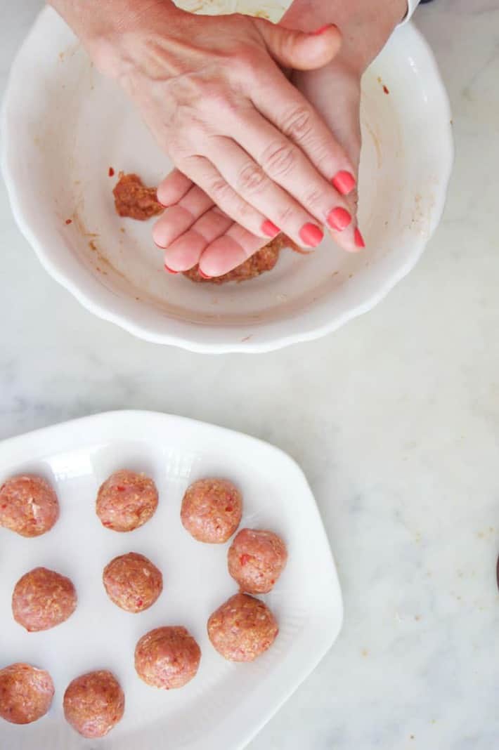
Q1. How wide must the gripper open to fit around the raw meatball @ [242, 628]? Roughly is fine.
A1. 4 centimetres

